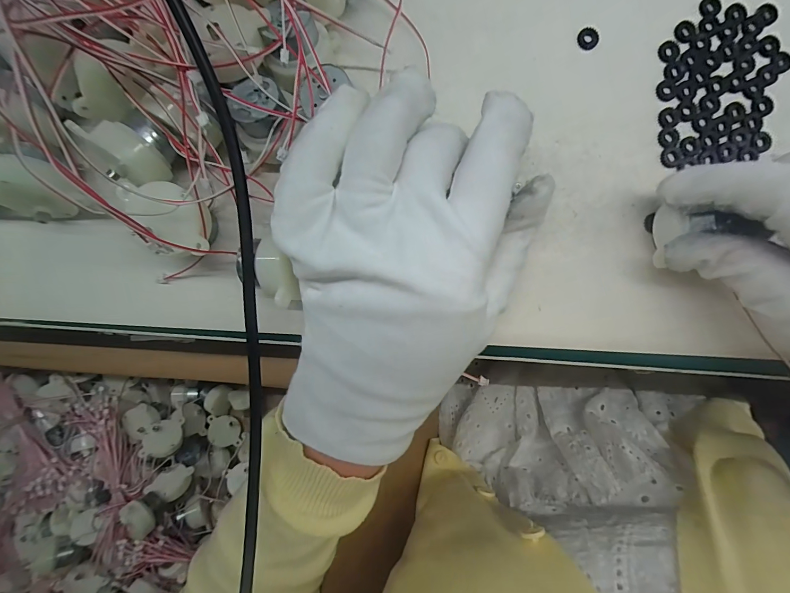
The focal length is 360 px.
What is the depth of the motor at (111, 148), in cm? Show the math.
Edge pixels: (64, 121), (171, 180)
Actual size ~ 5.4 cm
Size in pixels = sqrt((171 - 64)**2 + (180 - 121)**2) = 122 px
Depth = focal length * actual size / size in pixels = 360 * 5.4 / 122 = 15.9 cm
